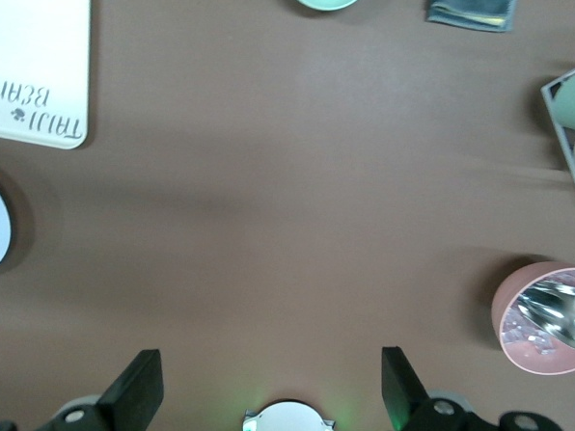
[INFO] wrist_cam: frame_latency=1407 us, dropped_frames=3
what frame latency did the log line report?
1407 us
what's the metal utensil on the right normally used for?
scooping or stirring food
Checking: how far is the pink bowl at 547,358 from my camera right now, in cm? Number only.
62.6
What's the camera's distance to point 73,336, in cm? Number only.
70.5
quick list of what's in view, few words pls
pink container with metal utensil, folded cloth, white board with lettering, pale green round item, rack edge, white rounded items, gripper fingers
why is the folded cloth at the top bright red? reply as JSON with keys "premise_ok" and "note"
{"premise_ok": false, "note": "the folded cloth at the top is blue, not bright red"}
